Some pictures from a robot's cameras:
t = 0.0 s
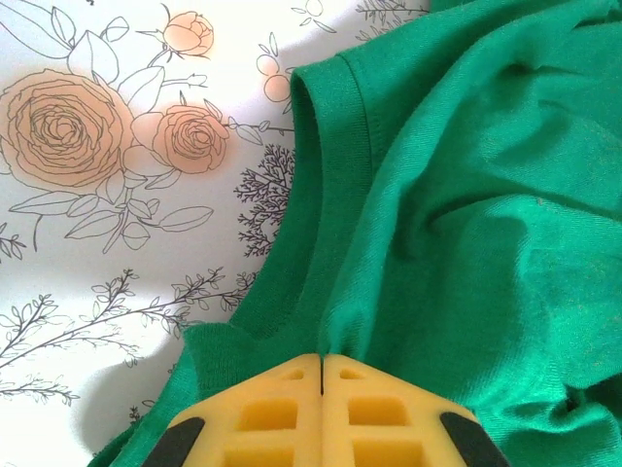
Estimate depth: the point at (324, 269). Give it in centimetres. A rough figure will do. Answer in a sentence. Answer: The depth of the point at (324, 269) is 14 centimetres.
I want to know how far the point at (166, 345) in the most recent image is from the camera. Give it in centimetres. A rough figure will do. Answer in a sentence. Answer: The depth of the point at (166, 345) in the most recent image is 14 centimetres.
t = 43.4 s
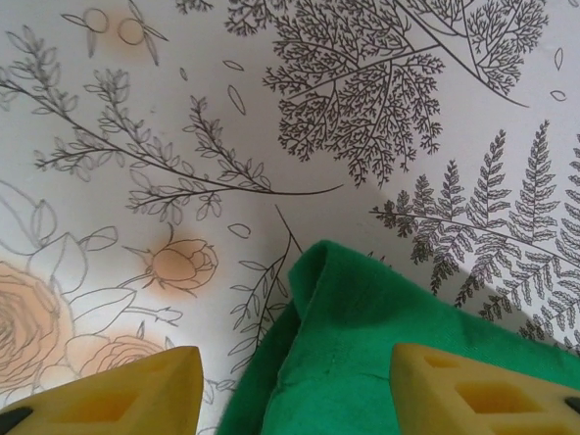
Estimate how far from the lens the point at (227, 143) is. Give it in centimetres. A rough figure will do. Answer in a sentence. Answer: The distance between the lens and the point at (227, 143) is 11 centimetres.
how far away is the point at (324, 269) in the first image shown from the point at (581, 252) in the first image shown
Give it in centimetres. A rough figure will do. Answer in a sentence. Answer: The point at (324, 269) in the first image shown lies at a distance from the point at (581, 252) in the first image shown of about 9 centimetres.
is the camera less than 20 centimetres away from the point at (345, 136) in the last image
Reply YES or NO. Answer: YES
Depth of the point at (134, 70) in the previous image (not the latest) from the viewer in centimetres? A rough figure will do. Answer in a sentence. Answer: The estimated depth of the point at (134, 70) in the previous image (not the latest) from the camera is 14 centimetres.
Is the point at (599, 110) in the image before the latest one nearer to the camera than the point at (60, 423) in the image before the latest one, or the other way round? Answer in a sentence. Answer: Looking at the point at (60, 423) in the image before the latest one and the point at (599, 110) in the image before the latest one, the camera sits closer to the point at (60, 423) in the image before the latest one.
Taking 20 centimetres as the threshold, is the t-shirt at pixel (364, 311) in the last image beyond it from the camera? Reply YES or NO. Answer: NO
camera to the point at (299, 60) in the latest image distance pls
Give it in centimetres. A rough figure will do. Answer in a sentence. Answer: The z-distance from the camera to the point at (299, 60) in the latest image is 11 centimetres.
